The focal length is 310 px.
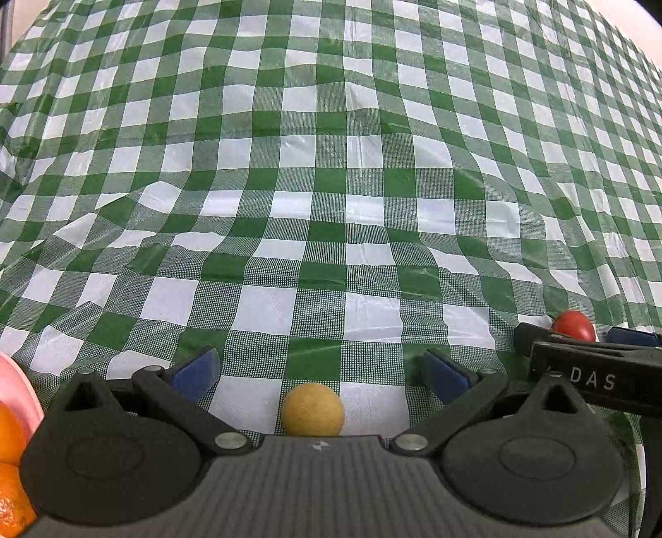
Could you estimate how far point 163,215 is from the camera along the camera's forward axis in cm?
23.3

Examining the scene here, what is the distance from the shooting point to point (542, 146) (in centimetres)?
27.1

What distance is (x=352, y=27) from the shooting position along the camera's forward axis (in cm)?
26.8

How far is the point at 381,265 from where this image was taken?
0.201 m

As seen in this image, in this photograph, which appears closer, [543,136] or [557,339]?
[557,339]

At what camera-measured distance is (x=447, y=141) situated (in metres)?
0.253

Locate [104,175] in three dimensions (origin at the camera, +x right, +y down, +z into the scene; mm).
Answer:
(-227, -103, 246)

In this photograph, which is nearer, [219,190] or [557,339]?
[557,339]

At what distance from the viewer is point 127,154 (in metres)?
0.257

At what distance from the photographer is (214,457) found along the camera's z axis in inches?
2.12

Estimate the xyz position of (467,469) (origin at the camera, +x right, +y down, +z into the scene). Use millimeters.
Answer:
(28, 38, 46)

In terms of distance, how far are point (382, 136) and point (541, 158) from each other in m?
0.200

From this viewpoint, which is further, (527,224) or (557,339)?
(527,224)

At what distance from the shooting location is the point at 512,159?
262mm

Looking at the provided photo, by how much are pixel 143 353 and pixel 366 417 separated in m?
0.118

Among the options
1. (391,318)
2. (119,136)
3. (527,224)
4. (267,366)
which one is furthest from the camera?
(119,136)

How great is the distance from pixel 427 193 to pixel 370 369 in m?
0.170

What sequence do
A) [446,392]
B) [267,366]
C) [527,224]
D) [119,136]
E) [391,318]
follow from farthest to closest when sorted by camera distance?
[119,136] → [527,224] → [391,318] → [267,366] → [446,392]

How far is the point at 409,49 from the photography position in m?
0.275

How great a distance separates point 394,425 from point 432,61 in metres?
0.363

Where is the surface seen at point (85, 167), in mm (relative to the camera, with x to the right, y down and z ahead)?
(-256, -116, 241)

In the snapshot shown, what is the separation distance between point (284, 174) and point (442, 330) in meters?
0.190

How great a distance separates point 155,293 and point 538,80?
0.493 meters
